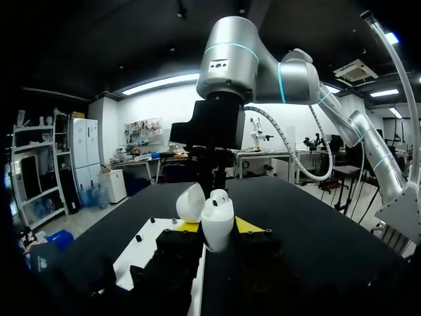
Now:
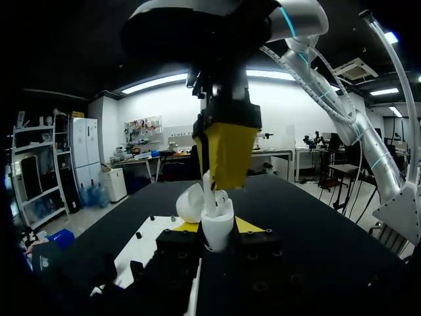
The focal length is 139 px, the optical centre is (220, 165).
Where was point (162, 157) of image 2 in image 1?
[162, 159]
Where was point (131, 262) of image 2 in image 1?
[131, 267]
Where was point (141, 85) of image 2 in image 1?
[142, 87]
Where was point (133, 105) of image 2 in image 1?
[134, 106]
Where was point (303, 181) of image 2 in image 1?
[304, 183]
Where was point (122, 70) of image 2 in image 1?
[122, 71]
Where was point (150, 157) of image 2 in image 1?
[150, 158]
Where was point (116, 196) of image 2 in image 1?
[115, 197]
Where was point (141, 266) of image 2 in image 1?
[140, 269]
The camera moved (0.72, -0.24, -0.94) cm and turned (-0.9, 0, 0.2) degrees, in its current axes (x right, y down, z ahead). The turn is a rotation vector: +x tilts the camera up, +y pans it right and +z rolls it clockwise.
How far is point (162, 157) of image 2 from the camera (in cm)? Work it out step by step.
Match in image 1: (162, 159)
Lens distortion: small
Without the rotation = (162, 159) rotated by (0.9, 0, -0.2) degrees = (162, 157)
Shift in x = 162 - 162 = 0 px, too small to triangulate
Depth by eye ≈ 264.9 cm
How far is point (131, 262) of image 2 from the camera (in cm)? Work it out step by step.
Match in image 1: (131, 267)
Lens distortion: too large to triangulate
Depth by eye ≈ 12.6 cm
